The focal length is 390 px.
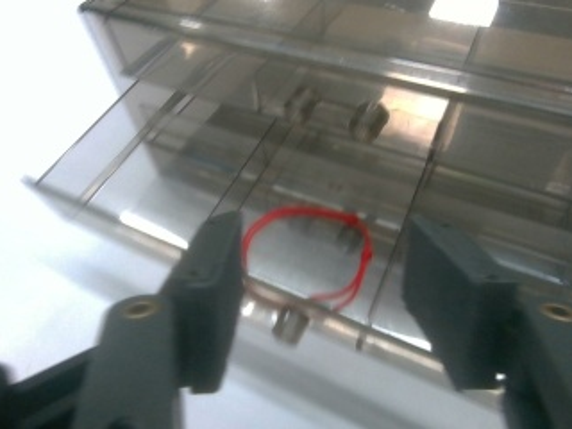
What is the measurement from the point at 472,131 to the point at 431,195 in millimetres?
103

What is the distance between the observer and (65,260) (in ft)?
0.725

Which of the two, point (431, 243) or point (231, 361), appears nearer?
point (431, 243)

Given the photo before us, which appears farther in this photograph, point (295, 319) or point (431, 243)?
point (295, 319)

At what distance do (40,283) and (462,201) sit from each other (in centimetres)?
24.1

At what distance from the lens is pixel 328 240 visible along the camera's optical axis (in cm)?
21.6

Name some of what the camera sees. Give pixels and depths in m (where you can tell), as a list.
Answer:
- pulled-out drawer (206,192): 0.242 m
- red rubber band (310,256)

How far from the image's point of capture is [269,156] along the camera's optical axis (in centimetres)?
25.5

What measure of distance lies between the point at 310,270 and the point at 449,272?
0.435 feet

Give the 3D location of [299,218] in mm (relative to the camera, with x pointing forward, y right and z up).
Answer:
(226, 8, -3)

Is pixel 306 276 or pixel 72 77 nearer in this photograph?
pixel 306 276

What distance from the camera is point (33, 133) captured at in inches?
11.26

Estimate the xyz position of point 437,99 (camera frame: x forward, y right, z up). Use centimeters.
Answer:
(12.4, 4.9, 3.7)

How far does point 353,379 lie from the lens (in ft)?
0.572

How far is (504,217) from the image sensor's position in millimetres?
214

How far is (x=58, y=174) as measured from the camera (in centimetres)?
25.9

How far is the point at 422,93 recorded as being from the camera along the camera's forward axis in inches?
4.89

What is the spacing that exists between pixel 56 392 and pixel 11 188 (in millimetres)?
245
